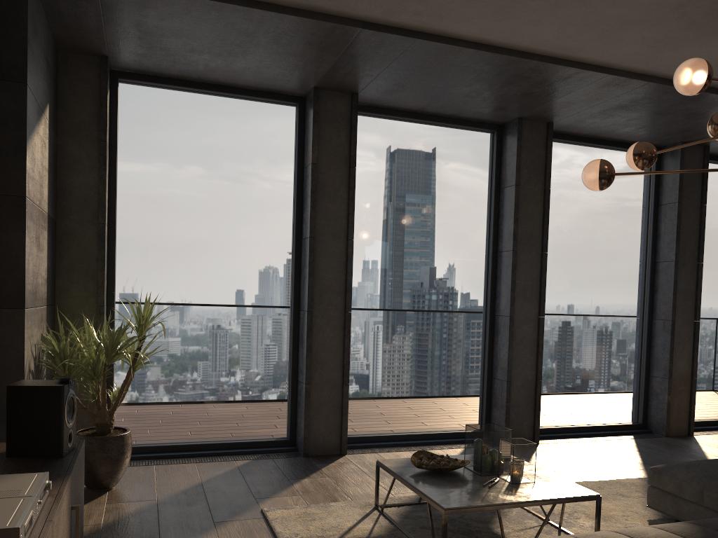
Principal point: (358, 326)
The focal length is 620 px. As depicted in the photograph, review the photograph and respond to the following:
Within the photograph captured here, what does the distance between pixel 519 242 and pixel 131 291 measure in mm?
3417

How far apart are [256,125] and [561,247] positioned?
3.17 m

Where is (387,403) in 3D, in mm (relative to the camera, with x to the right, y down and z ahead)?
(259, 713, 5644)

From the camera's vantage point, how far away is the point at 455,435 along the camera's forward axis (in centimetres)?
584

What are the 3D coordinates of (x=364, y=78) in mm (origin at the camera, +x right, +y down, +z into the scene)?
(46, -1897, 4752)

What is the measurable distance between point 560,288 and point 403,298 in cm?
171

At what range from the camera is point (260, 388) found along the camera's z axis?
526 cm

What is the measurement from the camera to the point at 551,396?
6.23 meters

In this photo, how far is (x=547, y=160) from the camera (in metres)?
5.73

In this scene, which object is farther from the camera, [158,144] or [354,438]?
[354,438]

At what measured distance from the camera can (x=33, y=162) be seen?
3.50m

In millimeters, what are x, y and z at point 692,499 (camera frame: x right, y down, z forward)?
(1914, 1001, 3555)

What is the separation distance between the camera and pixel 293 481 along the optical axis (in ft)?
14.5

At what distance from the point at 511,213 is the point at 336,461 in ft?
8.97

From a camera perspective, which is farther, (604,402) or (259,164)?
(604,402)

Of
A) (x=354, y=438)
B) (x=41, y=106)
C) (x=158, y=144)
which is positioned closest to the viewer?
(x=41, y=106)

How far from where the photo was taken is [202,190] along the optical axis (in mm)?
5018

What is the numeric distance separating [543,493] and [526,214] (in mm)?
3156

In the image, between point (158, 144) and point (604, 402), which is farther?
point (604, 402)

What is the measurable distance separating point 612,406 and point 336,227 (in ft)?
11.7

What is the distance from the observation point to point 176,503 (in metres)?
3.88

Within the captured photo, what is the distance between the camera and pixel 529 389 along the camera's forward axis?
5.82 meters

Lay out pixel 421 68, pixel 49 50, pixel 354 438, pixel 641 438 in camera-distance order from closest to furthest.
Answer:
pixel 49 50, pixel 421 68, pixel 354 438, pixel 641 438
